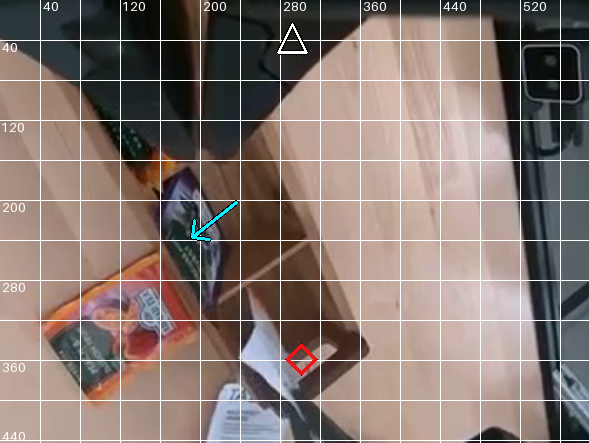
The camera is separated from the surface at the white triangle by 62 mm.
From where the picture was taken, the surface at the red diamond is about 368 mm away.
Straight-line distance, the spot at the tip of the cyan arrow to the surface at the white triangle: 236 mm.
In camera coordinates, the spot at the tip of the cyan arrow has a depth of 291 mm.
